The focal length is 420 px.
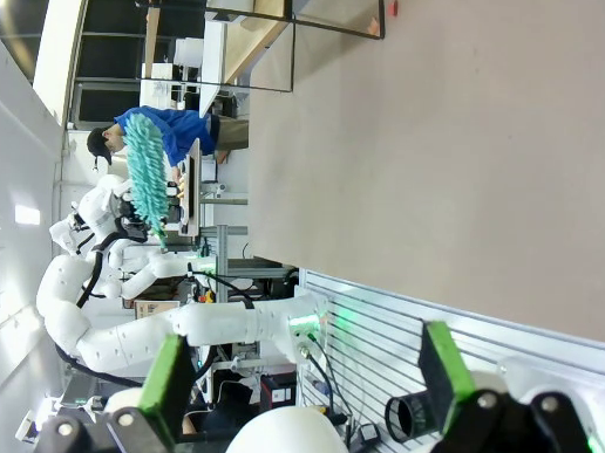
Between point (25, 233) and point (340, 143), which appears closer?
point (340, 143)

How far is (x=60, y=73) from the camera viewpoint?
15.801 feet

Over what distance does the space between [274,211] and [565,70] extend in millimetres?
827

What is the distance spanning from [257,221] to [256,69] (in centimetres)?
47.5

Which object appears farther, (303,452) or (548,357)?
(548,357)

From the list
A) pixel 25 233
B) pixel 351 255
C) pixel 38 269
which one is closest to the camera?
pixel 351 255

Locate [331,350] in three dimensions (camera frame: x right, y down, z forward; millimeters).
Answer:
(76, 324, 1070)

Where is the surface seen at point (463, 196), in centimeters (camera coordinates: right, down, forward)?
(18.1, -3.4, 45.1)

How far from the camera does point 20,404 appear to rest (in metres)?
3.266

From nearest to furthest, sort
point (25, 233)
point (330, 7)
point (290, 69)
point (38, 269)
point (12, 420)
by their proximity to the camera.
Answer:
point (330, 7), point (290, 69), point (12, 420), point (25, 233), point (38, 269)

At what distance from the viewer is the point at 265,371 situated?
2564 millimetres

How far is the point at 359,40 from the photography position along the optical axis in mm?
657

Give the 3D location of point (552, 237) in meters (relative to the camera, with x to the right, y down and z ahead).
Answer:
(0.226, 0.010, 0.336)

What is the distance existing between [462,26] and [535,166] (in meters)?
0.195

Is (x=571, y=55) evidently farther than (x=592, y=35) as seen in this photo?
Yes

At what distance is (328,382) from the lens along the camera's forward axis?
3.315 ft

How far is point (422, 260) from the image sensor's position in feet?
1.708

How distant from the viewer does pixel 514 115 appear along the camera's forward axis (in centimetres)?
37.3

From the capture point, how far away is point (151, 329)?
1018mm

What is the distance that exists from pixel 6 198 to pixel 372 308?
3812 millimetres

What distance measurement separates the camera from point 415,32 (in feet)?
1.689

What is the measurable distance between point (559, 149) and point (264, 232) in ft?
2.956

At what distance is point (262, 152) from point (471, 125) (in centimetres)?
80.8
